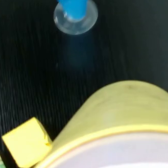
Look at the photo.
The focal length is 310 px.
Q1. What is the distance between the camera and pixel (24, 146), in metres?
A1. 0.290 metres

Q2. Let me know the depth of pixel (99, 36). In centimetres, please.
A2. 34.7 centimetres

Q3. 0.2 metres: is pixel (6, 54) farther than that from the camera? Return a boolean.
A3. true

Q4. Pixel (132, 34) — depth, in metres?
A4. 0.347 metres

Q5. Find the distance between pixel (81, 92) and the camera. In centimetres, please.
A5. 32.9 centimetres

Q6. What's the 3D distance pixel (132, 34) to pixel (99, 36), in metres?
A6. 0.037 metres

